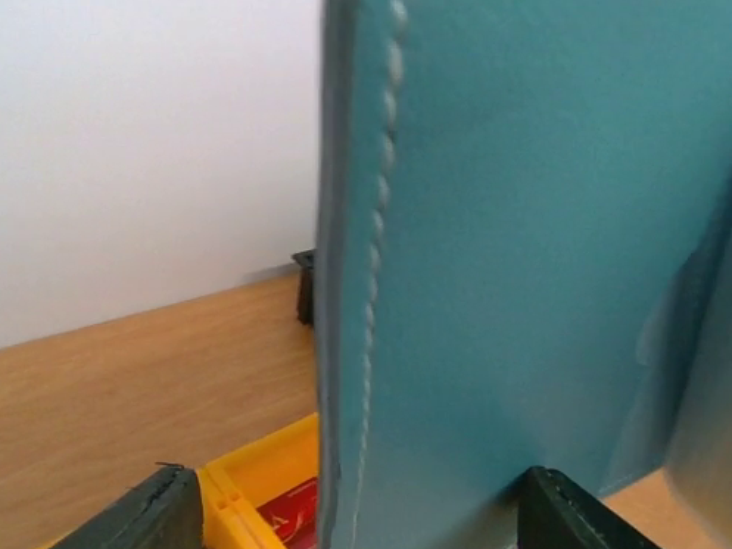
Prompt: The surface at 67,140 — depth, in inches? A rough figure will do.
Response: 20 in.

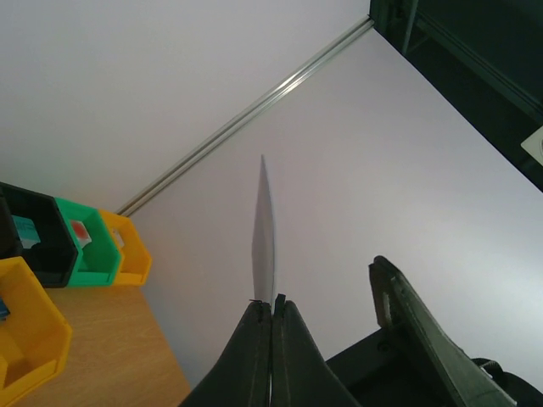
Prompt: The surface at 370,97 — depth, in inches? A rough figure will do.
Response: 35 in.

